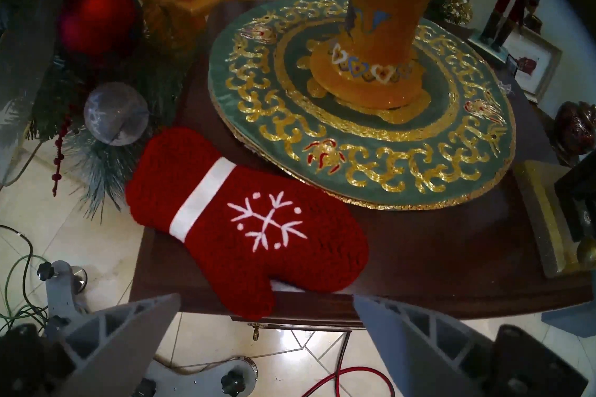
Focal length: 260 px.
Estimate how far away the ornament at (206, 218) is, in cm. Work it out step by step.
Real size ≈ 12.1 cm
Endpoints: (128, 183), (348, 284)
Size in pixels = √((348 − 128)² + (284 − 183)²) = 242 px
Depth = focal length × real size ÷ size in pixels = 260 × 12.1 ÷ 242 = 13.0 cm
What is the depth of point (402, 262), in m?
0.135
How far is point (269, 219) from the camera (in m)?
0.121
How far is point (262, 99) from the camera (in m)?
0.173
